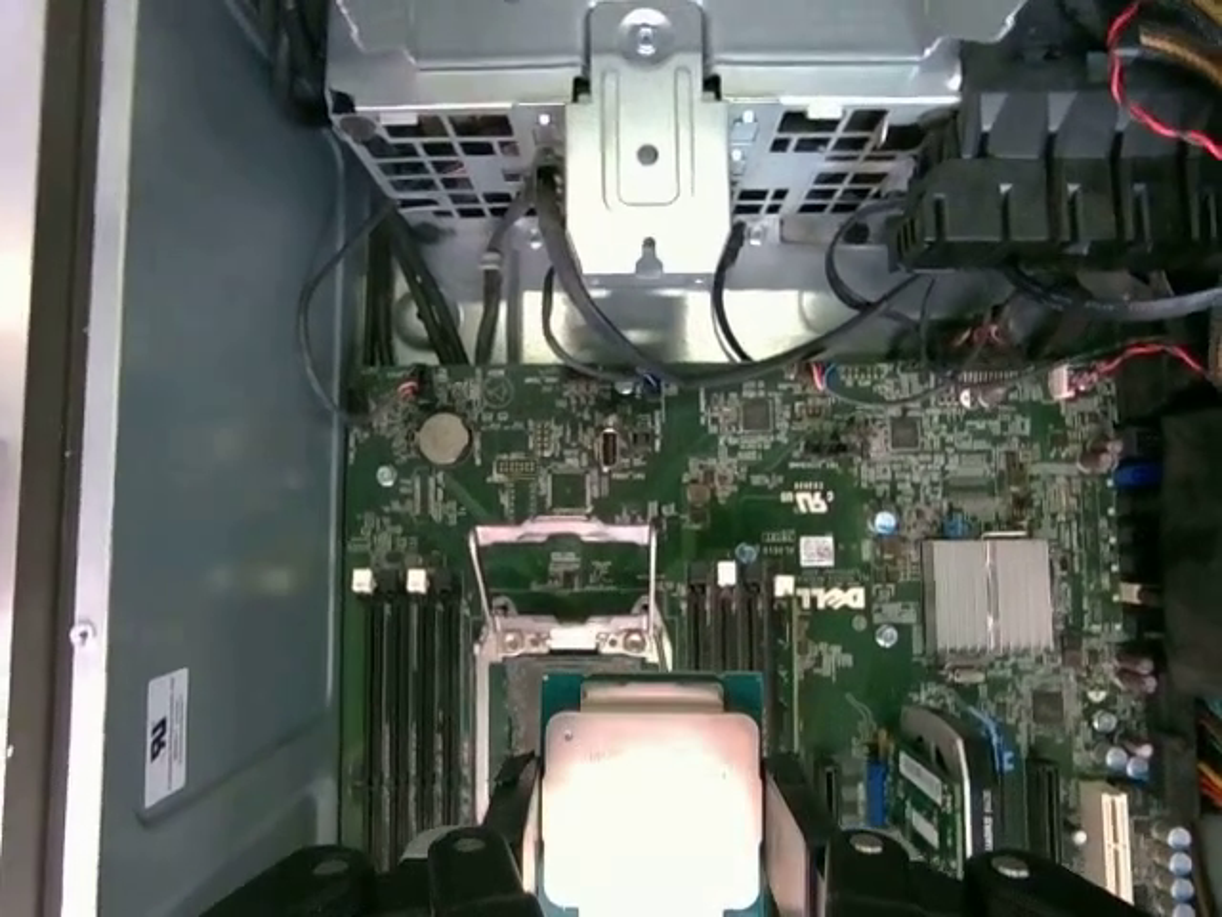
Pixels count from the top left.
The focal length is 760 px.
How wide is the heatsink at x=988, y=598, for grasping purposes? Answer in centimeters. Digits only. 4.6
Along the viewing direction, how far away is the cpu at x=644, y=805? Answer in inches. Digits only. 5.8
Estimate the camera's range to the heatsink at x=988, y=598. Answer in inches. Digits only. 11.1
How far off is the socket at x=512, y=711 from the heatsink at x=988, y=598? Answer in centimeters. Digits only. 18.4
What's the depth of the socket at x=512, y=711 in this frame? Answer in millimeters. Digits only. 290
